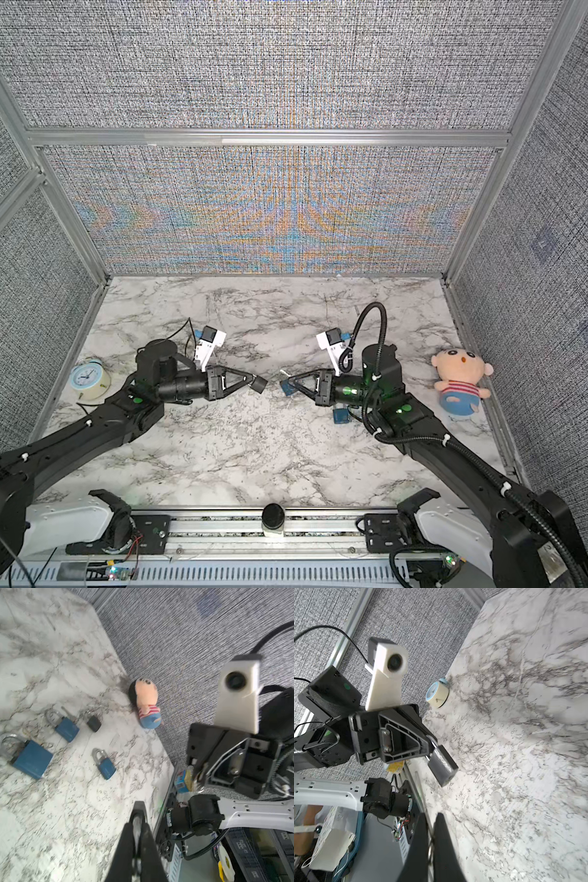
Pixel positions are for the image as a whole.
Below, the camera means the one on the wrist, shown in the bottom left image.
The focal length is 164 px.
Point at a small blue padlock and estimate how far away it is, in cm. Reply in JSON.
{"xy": [106, 766], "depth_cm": 35.5}
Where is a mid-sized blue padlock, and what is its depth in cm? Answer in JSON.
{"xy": [67, 729], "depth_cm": 30.6}
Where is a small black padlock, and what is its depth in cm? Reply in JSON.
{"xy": [93, 723], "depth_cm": 38.0}
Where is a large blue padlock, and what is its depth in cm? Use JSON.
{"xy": [32, 760], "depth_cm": 23.5}
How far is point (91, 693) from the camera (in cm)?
43.2
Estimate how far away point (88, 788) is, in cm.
31.5
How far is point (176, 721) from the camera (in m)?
0.714
